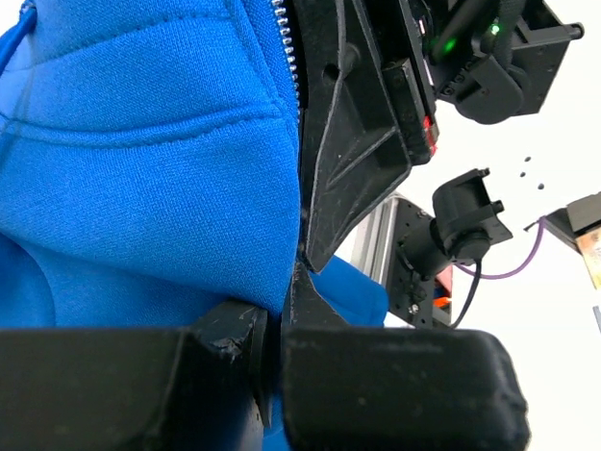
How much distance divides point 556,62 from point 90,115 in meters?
0.27

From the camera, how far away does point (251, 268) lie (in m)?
0.10

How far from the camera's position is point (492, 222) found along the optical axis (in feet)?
1.31

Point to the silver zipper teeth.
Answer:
(287, 41)

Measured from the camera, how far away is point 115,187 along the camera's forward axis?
0.309 ft

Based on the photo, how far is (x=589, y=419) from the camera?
0.55 meters

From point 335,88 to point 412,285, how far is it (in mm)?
385

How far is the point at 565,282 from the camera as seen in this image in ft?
2.39

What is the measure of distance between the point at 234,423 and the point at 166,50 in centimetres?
7.7

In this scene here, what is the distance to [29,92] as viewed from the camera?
0.10 meters

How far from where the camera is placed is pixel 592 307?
72.9cm

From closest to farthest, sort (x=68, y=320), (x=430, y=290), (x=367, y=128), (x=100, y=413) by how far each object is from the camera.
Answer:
1. (x=100, y=413)
2. (x=68, y=320)
3. (x=367, y=128)
4. (x=430, y=290)

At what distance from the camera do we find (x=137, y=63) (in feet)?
0.28

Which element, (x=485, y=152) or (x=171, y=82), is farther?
(x=485, y=152)

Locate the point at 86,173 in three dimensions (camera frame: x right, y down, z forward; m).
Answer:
(-0.055, -0.013, 0.095)

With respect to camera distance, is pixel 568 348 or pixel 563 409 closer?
pixel 563 409

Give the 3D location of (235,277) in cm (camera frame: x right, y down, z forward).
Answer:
(-1.7, 1.3, 9.7)

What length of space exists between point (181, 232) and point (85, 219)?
0.089 feet
